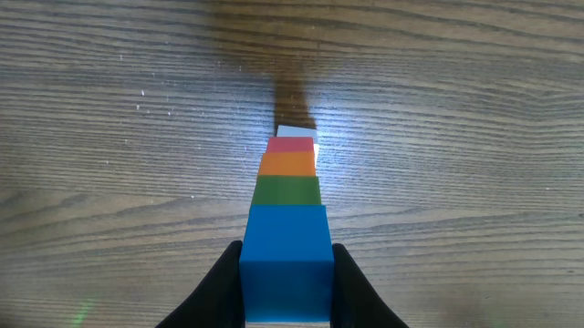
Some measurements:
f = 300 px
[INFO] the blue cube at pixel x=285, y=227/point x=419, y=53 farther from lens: Point x=419, y=53
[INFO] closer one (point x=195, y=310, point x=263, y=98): Point x=195, y=310
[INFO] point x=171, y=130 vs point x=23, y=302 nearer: Point x=171, y=130
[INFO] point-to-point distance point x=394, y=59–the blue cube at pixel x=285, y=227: 0.14 metres
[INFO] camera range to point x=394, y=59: 0.18 metres
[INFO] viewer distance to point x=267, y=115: 0.19 metres
